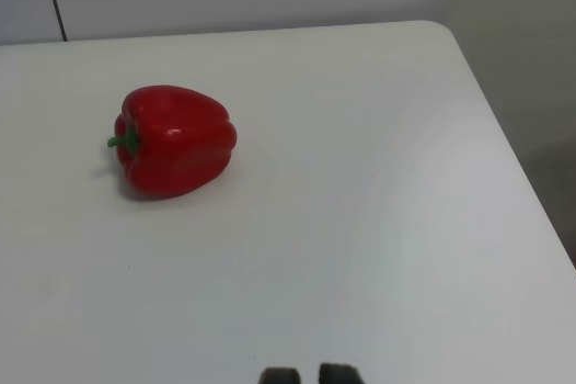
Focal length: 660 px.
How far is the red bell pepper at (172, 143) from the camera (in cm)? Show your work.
True size ≈ 9.1 cm
Edges: (115, 123), (227, 163)
Size in the image = √((227 − 115)² + (163 − 123)²) = 119 px
Distance = focal length × true size ÷ size in the image = 660 × 9.1 ÷ 119 = 50.5 cm
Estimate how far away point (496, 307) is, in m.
0.47
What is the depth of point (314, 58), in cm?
65.3
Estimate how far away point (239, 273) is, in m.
0.48
